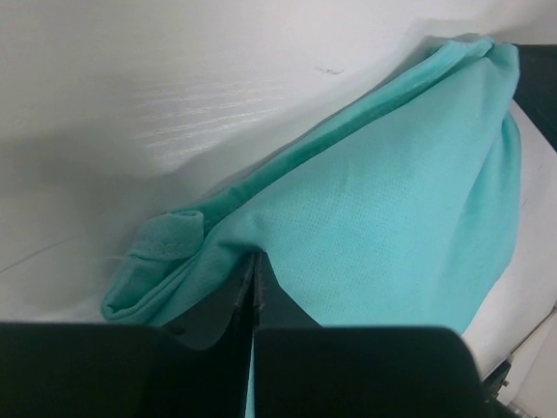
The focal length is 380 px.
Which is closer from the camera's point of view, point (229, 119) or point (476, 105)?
point (229, 119)

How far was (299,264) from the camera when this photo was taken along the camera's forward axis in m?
0.155

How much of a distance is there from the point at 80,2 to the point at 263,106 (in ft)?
0.218

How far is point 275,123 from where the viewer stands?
5.88 inches

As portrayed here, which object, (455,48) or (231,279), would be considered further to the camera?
(455,48)

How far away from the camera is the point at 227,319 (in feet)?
0.271

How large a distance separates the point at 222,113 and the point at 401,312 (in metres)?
0.144

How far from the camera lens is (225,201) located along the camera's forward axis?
146 millimetres

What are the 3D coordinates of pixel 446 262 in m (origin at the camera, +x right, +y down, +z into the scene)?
(0.098, 0.031, 0.223)

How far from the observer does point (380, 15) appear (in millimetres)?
161

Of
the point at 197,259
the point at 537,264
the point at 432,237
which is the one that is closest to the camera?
the point at 197,259

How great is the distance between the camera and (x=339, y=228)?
15.6 centimetres

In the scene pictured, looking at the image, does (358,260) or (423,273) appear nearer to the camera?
(358,260)

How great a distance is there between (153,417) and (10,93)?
9.7 cm

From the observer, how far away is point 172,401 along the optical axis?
40 mm

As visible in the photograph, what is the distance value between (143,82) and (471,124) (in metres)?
0.150

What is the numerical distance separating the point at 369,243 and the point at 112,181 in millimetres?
108

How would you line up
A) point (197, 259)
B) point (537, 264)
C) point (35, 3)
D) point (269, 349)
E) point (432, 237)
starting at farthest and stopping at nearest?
1. point (537, 264)
2. point (432, 237)
3. point (197, 259)
4. point (35, 3)
5. point (269, 349)

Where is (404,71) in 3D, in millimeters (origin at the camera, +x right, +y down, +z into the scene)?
(61, -66, 184)

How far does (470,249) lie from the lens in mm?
236

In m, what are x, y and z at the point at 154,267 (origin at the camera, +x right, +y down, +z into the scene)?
(-0.043, 0.020, 0.130)

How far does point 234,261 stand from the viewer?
5.40 inches

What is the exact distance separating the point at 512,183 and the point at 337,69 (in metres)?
0.147
